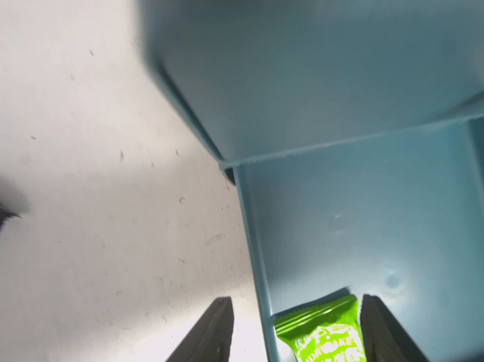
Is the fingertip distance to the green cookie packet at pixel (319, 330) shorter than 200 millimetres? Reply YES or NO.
YES
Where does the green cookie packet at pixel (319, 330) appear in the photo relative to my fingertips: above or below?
below
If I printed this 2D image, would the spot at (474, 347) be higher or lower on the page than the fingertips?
lower
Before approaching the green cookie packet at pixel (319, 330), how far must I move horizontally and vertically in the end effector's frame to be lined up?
right: 29 millimetres, down: 78 millimetres
